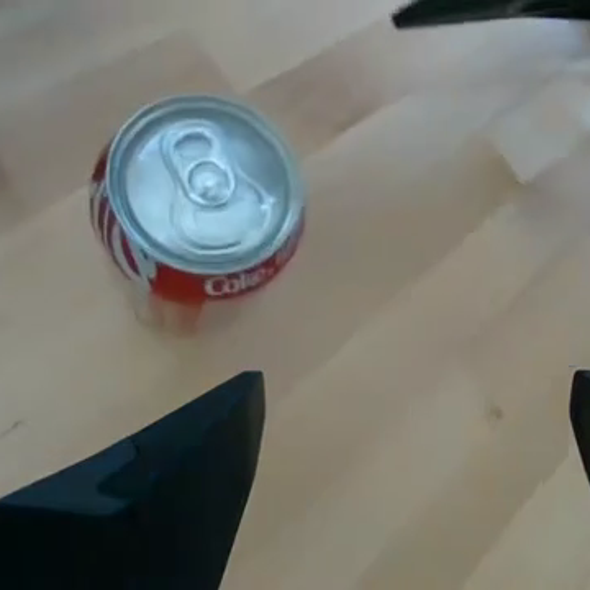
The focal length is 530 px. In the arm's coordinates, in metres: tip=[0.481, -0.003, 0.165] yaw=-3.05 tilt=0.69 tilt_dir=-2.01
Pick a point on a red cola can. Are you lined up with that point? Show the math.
Red cola can: at (197, 194)
Where the gripper would land, going straight down: (251, 412)
Offset right in the picture ≈ -0.042 m
Offset up in the picture ≈ 0.058 m
Picture right, in the arm's axes = (cos(yaw), sin(yaw)) = (cos(-3.05), sin(-3.05)) = (-0.996, -0.091)
Picture up, in the arm's axes = (-sin(yaw), cos(yaw)) = (0.091, -0.996)
Move = offset right × picture right + offset up × picture up = -0.042 × (-0.996, -0.091) + 0.058 × (0.091, -0.996) = (0.047, -0.054) m
Goal = tip + move = (0.481, -0.003) + (0.047, -0.054) = (0.528, -0.057) m
Length of the move = √(0.047² + (-0.054)²) = 0.072 m
Lined up (within 0.02 m)? 0.072 ≥ 0.02, so no
